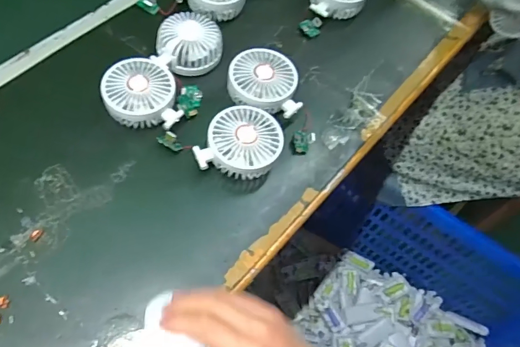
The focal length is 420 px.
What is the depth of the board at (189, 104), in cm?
55.7
